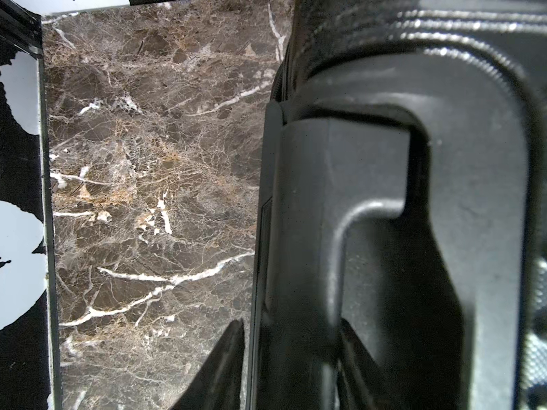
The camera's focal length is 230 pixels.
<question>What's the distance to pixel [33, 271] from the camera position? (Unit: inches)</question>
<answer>13 inches</answer>
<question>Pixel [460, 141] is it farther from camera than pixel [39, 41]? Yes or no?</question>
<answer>no</answer>
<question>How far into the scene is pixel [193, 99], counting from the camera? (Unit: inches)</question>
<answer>11 inches</answer>
